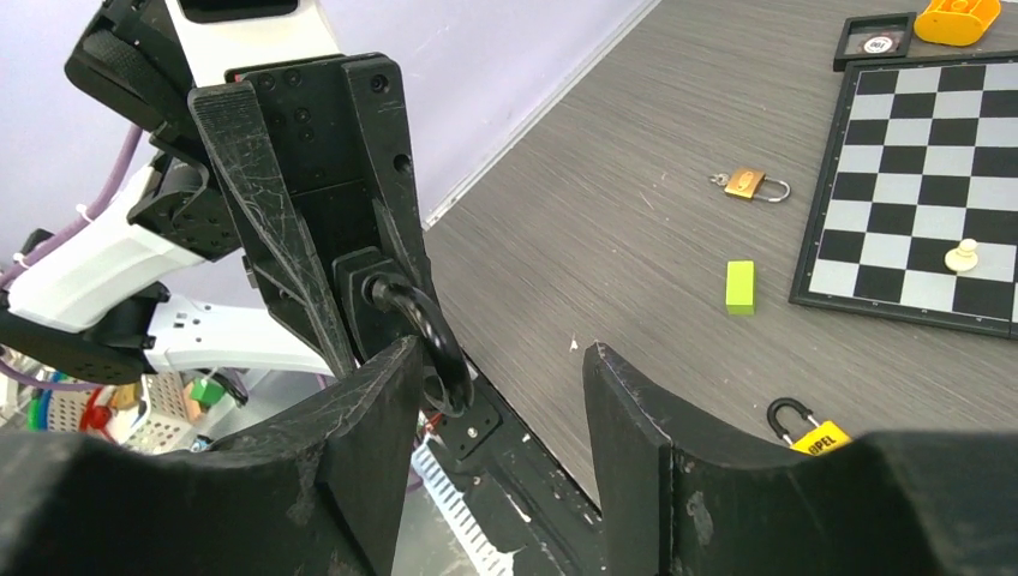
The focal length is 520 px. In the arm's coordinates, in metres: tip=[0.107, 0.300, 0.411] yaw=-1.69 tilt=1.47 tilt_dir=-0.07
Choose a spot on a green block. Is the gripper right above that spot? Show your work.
Green block: at (740, 285)
Where the gripper would land: (707, 531)
Offset right in the picture ≈ 0.076 m
Offset up in the picture ≈ 0.220 m
Picture right, in the arm's axes = (cos(yaw), sin(yaw)) = (cos(-1.69), sin(-1.69)) = (-0.119, -0.993)
Picture up, in the arm's axes = (-sin(yaw), cos(yaw)) = (0.993, -0.119)
Move = offset right × picture right + offset up × picture up = 0.076 × (-0.119, -0.993) + 0.220 × (0.993, -0.119) = (0.209, -0.102) m
Target = tip + move = (0.107, 0.300) + (0.209, -0.102) = (0.316, 0.198) m
Distance to move = √(0.209² + (-0.102)²) = 0.233 m
Lined up (within 0.02 m)? 0.233 ≥ 0.02, so no
